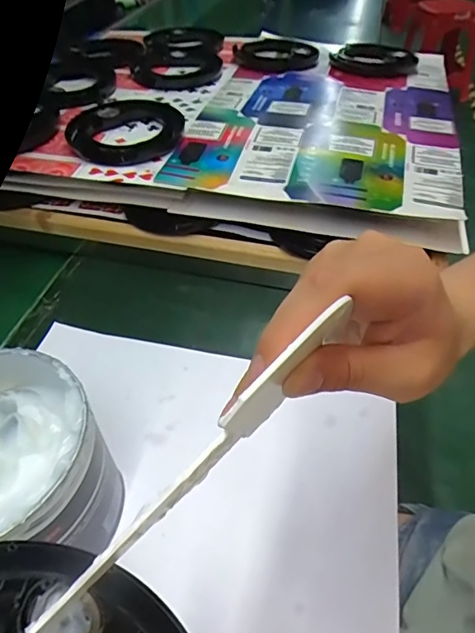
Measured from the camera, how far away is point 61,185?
1.619 ft

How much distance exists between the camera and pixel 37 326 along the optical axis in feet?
1.499

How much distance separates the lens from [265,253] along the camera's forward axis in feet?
1.552

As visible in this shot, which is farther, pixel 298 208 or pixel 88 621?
pixel 298 208

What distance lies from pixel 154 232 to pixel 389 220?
9.43 inches

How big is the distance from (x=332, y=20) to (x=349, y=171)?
2.987ft

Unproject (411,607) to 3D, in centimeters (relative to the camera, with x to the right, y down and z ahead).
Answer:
(14.5, 24.3, 38.5)

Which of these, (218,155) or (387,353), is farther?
(218,155)

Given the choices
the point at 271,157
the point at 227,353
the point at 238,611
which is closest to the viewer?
the point at 238,611

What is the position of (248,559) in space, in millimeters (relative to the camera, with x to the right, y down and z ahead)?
(7, 157, 300)

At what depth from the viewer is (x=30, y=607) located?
0.161m

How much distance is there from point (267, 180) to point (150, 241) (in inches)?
5.42

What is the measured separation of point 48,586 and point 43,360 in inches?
6.24

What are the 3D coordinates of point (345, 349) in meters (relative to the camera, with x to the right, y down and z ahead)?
(0.042, 0.013, 0.179)

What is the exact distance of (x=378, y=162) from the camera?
1.625ft

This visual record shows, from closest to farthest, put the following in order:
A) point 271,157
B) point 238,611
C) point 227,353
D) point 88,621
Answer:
1. point 88,621
2. point 238,611
3. point 227,353
4. point 271,157

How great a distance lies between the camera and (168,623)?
18.1 cm

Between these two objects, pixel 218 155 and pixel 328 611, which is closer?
pixel 328 611

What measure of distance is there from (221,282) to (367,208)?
0.544 ft

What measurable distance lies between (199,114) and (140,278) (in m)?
0.221

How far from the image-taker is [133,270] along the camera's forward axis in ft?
1.686

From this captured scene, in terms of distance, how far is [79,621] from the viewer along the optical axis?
6.53 inches

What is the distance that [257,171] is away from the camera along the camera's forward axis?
1.589ft
